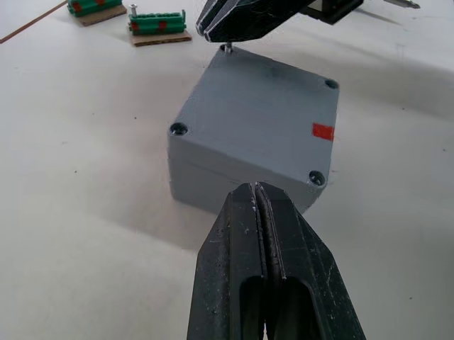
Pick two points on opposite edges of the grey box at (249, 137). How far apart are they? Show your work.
Actual size ≈ 6.9 cm
Opposite edges: (179, 114), (329, 164)
Size in the image = √((329 − 179)² + (164 − 114)²) = 158 px
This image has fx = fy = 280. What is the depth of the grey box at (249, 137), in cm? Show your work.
Distance = focal length × actual size ÷ size in the image = 280 × 6.9 ÷ 158 = 12.2 cm
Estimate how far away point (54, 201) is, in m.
0.15
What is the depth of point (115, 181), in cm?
16.5
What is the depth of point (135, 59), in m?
0.23
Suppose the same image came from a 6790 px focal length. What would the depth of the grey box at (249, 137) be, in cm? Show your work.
Distance = focal length × actual size ÷ size in the image = 6790 × 6.9 ÷ 158 = 296.5 cm
